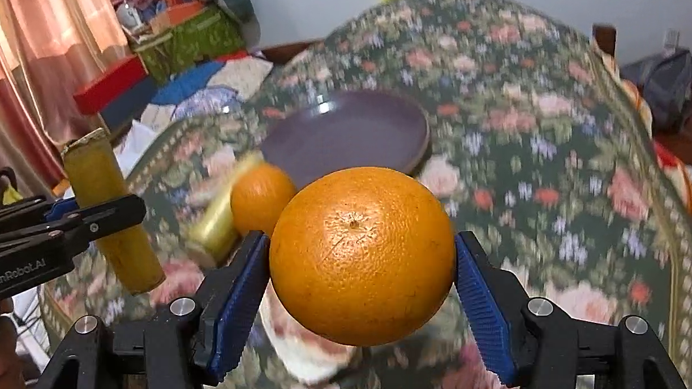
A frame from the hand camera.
Input: If the orange @ column 363, row 251 stays put, does the dark purple plate @ column 351, row 128 need a nudge closer to the camera or farther from the camera to meet it?
Output: Closer
Input: In the photo, compared with the dark purple plate @ column 351, row 128, is the orange @ column 363, row 251 down or up?
Output: Down
Input: If the gripper fingers can only open to 10 cm, is the orange @ column 363, row 251 narrow enough to fit between them?
Output: Yes
